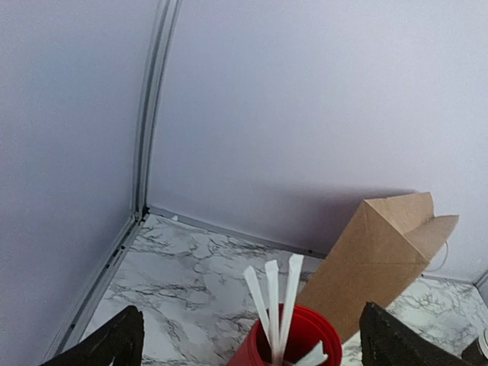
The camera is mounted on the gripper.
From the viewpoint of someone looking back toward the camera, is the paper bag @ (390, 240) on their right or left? left
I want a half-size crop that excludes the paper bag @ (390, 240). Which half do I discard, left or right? right
